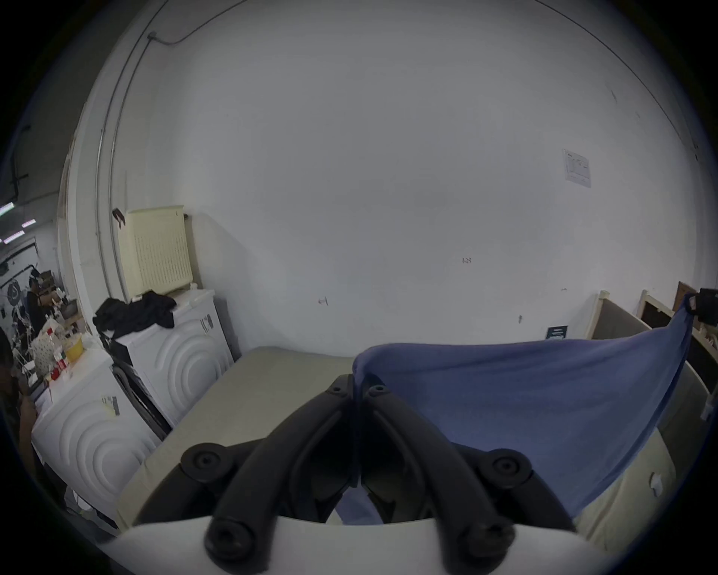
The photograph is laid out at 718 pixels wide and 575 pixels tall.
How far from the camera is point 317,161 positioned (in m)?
0.776

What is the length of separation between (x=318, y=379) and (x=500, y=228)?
1006 mm

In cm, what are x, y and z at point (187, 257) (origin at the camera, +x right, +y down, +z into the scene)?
(-97.6, -17.7, 93.6)

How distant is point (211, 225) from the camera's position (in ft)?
3.116

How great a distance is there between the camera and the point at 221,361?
96.9 cm

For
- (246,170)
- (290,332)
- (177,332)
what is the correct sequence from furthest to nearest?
(290,332)
(246,170)
(177,332)

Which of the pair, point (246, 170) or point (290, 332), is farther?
point (290, 332)

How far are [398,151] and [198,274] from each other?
1291mm

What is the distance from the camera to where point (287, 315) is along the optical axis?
3.413ft

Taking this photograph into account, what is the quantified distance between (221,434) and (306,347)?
63.0 centimetres

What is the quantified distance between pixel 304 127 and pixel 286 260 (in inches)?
24.28

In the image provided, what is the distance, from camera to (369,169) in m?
0.761

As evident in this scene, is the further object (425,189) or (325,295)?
(325,295)

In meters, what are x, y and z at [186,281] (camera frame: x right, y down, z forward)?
(-0.970, -0.039, 0.936)

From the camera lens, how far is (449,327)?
92.0cm

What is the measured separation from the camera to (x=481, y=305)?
2.838 feet

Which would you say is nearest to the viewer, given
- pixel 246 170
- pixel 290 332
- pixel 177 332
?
pixel 177 332

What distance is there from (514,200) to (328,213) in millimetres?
802

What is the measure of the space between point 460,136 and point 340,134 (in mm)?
492

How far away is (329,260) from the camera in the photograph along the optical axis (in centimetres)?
91.2

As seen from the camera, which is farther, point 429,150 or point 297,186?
point 297,186

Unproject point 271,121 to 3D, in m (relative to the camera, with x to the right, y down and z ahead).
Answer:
(-0.410, -0.778, 0.728)

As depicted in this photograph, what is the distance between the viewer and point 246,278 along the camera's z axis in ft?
3.332
